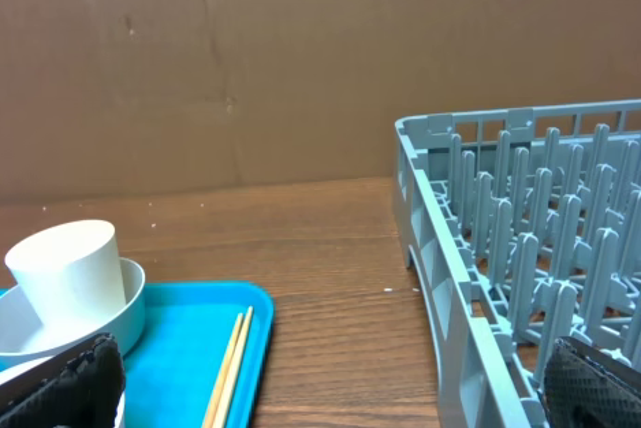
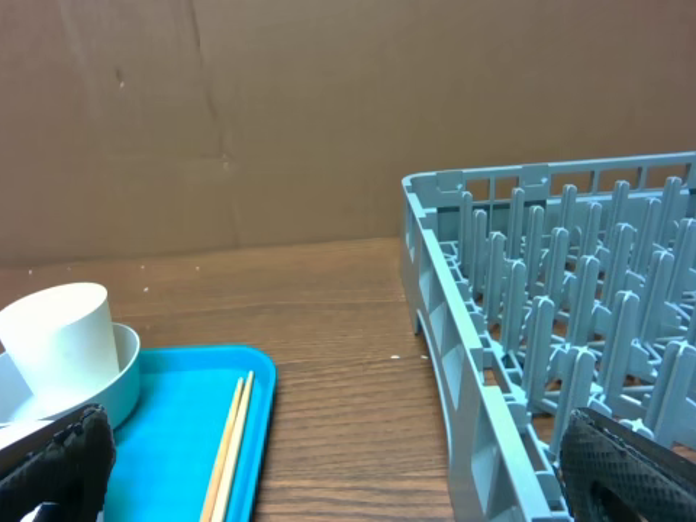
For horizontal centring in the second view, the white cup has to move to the right.
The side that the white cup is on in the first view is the left.
